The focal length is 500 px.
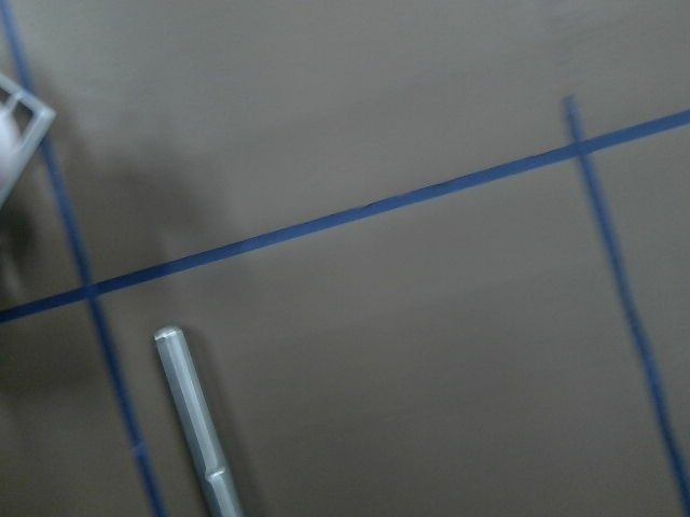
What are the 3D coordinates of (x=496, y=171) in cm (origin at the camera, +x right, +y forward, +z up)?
(11.2, 37.3, 6.7)

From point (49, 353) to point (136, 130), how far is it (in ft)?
0.641

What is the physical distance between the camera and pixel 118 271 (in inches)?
15.83

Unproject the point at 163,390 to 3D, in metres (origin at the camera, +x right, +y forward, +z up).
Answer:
(-0.146, 0.401, -0.103)

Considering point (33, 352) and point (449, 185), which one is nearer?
point (449, 185)

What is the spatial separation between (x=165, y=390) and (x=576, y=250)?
1.096 feet

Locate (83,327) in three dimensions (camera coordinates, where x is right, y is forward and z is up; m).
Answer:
(-0.212, 0.406, -0.054)

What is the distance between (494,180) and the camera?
0.373 m

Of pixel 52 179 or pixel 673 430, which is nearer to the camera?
pixel 673 430

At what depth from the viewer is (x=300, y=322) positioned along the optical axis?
38.9 centimetres

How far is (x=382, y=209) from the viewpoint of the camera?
38.1 centimetres

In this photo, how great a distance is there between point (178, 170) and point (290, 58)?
0.123 meters

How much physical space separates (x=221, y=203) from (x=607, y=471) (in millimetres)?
355

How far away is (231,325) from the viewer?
39.4 centimetres

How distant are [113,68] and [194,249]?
0.520ft

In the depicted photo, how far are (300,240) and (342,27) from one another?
6.50 inches

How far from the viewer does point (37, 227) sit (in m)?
0.408

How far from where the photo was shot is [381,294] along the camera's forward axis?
15.08 inches

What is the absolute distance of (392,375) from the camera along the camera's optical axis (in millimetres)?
383

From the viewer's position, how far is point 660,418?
0.366 m

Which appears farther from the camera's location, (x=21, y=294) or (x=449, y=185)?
(x=21, y=294)
